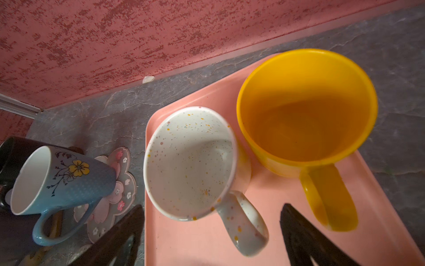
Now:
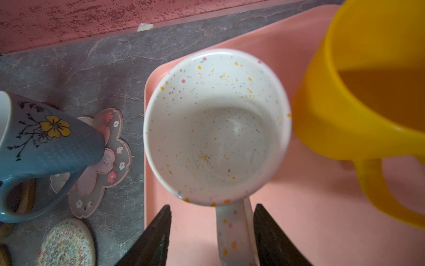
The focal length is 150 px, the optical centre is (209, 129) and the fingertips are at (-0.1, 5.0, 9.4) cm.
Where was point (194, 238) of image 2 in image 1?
[185, 255]
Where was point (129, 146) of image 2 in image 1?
[135, 178]
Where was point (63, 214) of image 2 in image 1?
[82, 242]
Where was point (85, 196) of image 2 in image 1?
[100, 224]
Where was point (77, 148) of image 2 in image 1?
[94, 183]
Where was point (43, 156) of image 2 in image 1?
[69, 191]
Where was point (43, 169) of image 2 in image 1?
[69, 202]
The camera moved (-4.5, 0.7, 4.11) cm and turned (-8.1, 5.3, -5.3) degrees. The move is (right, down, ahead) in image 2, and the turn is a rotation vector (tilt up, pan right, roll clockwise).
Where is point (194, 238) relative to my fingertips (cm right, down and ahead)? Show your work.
Match in image 1: (185, 255)
Lens distortion: small
With the camera's turn undone = (185, 255) rotated by (8.1, -5.3, 5.3) degrees = (164, 222)
Parallax in x = 164 - 194 = -30 px
Pixels from centre = 164 - 209 = -45 px
Depth = (focal length * move right - pixels from centre * move ahead) / parallax = (150 * (-4.5) - (-45) * 4.11) / (-30) = (-675 - (-184.95)) / (-30) = -490.05 / (-30) = 16.3 cm
Right of the camera ≈ -1.7 cm
Down from the camera ≈ 11.2 cm
Offset = (right, down, depth) - fingertips = (-1.7, 11.2, 16.3) - (-0.1, 5.0, 9.4) = (-1.6, 6.2, 6.9) cm
Would the fingertips close on that exact spot? no
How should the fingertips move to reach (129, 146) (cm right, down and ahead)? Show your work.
Match in image 1: (135, 178)
Lens distortion: small
With the camera's turn undone = (135, 178) rotated by (8.1, -5.3, 5.3) degrees = (116, 150)
Parallax in x = 116 - 129 = -13 px
Pixels from centre = 116 - 209 = -93 px
Depth = (focal length * move right - pixels from centre * move ahead) / parallax = (150 * (-4.5) - (-93) * 4.11) / (-13) = (-675 - (-382.23)) / (-13) = -292.77 / (-13) = 22.5 cm
Right of the camera = (x - centre x) * depth / focal length = (129 - 209) * 22.5 / 150 = -12.0 cm
Down from the camera = (y - centre y) * depth / focal length = (146 - 129) * 22.5 / 150 = 2.5 cm
Offset = (right, down, depth) - fingertips = (-12.0, 2.5, 22.5) - (-0.1, 5.0, 9.4) = (-11.9, -2.5, 13.1) cm
Would the fingertips close on that exact spot? no
